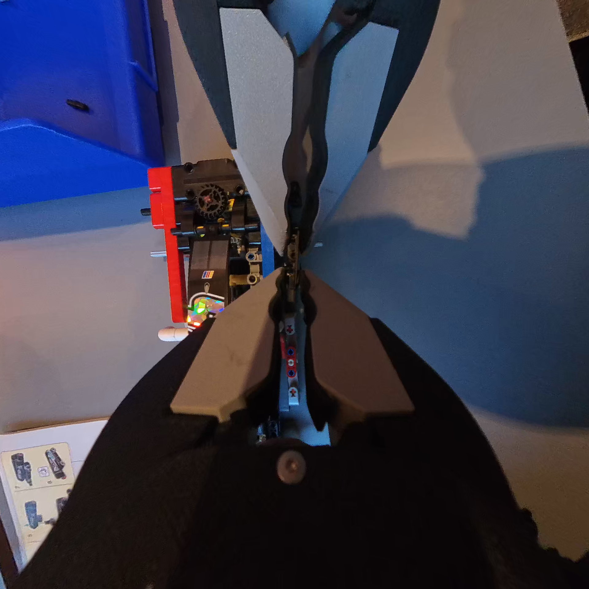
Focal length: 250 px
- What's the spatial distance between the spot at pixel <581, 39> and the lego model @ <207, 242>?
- about 0.501 m
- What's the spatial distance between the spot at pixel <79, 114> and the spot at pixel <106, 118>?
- about 0.024 m
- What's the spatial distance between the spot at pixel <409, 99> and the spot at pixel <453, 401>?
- about 0.220 m
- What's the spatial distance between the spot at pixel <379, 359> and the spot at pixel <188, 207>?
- about 0.148 m
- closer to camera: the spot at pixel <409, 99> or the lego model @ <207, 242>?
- the lego model @ <207, 242>
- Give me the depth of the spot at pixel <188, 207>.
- about 0.161 m
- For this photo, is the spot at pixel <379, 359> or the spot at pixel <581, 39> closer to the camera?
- the spot at pixel <379, 359>
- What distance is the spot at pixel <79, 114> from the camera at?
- about 0.210 m
